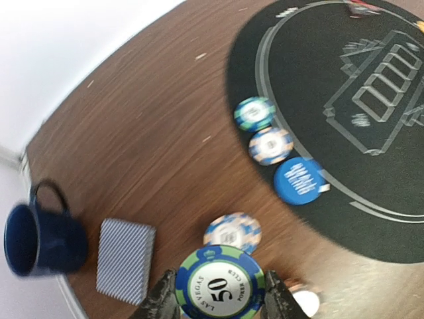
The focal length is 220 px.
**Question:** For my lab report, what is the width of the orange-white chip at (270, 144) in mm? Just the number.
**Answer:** 48

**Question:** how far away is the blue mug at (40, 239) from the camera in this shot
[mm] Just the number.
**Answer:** 168

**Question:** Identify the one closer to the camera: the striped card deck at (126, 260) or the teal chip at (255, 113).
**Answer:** striped card deck

